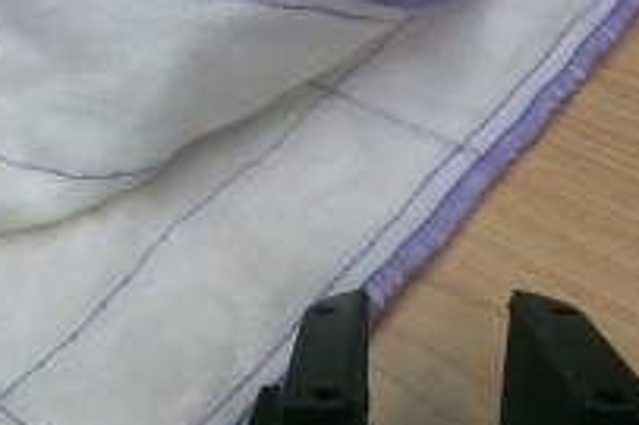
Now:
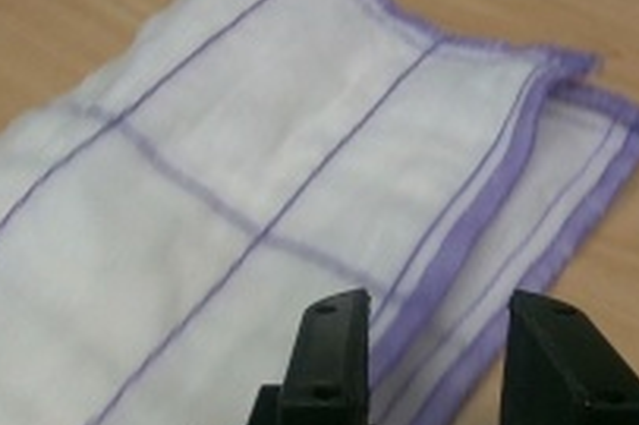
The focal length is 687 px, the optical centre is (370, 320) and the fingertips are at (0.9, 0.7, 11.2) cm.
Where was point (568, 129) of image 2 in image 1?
out of view
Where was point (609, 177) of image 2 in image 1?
[622, 8]
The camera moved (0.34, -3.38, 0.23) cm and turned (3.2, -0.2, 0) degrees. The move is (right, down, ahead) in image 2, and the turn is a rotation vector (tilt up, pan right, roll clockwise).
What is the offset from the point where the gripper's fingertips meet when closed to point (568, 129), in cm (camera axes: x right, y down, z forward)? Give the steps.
Match in image 1: out of view, so can't triangulate
Estimated depth ≈ 19.2 cm
Right of the camera = (x - centre x) * depth / focal length = (568 - 370) * 19.2 / 687 = 5.5 cm
Down from the camera = (y - centre y) * depth / focal length = (129 - 320) * 19.2 / 687 = -5.3 cm
Offset = (right, down, depth) - fingertips = (5.5, -5.3, 19.2) - (0.9, 0.7, 11.2) = (4.6, -6.0, 8.0) cm
Would closing now pinch that exact spot? no
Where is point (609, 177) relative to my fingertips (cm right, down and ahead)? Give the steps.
Match in image 1: (622, 8)
Lens distortion: small
With the camera's turn undone = (622, 8) rotated by (-3.2, 0.2, 0) degrees = (619, 53)
Parallax in y = 53 - 177 = -124 px
Pixels from centre = 53 - 320 = -267 px
Depth = (focal length * move down - pixels from centre * move ahead) / parallax = (687 * (-3.38) - (-267) * 0.23) / (-124) = (-2322.06 - (-61.41)) / (-124) = -2260.65 / (-124) = 18.2 cm
Right of the camera = (x - centre x) * depth / focal length = (609 - 370) * 18.2 / 687 = 6.3 cm
Down from the camera = (y - centre y) * depth / focal length = (177 - 320) * 18.2 / 687 = -3.8 cm
Offset = (right, down, depth) - fingertips = (6.3, -3.8, 18.2) - (0.9, 0.7, 11.2) = (5.4, -4.5, 7.0) cm
Would closing now pinch that exact spot? no
